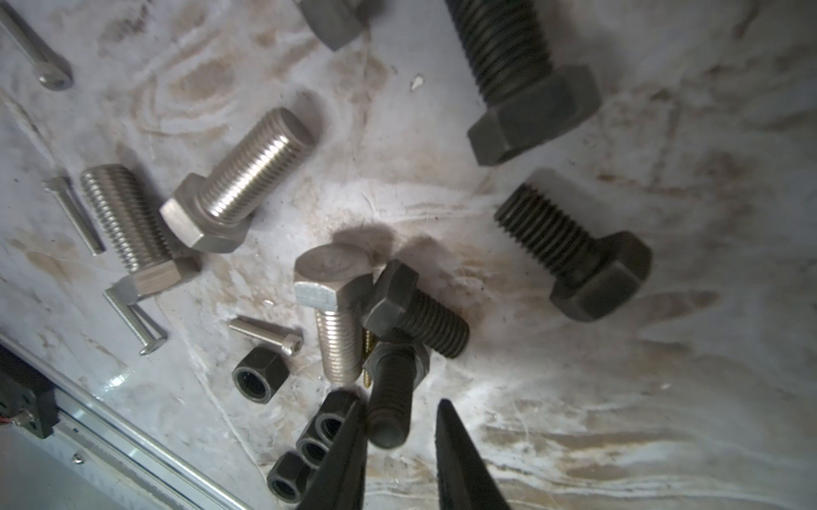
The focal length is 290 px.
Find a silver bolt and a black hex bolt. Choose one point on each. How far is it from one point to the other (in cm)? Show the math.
Silver bolt: at (290, 342), depth ≈ 12.2 cm
Black hex bolt: at (600, 270), depth ≈ 6.6 cm
Gap across the image ≈ 9.8 cm
Depth gap = 12.2 − 6.6 = 5.6 cm
Distance = √(gap across the image² + depth gap²) = √(9.8² + 5.6²) = 11.3 cm
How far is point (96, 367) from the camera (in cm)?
18.8
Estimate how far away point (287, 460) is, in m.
0.16
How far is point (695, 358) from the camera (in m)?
0.09
